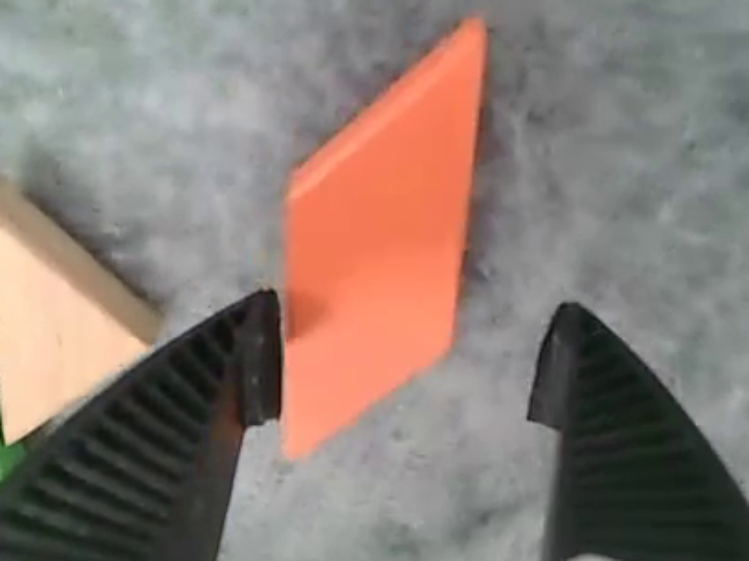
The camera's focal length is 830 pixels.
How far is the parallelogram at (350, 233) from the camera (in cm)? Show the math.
Real size ≈ 2.6 cm
Endpoints: (285, 226), (466, 247)
Apparent size = sqrt((466 - 285)^2 + (247 - 226)^2) = 182 px
Distance = focal length * real size / apparent size = 830 * 2.6 / 182 = 11.9 cm
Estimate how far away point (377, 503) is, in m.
0.155
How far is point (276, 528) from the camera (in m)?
0.159
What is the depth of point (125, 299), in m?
0.133
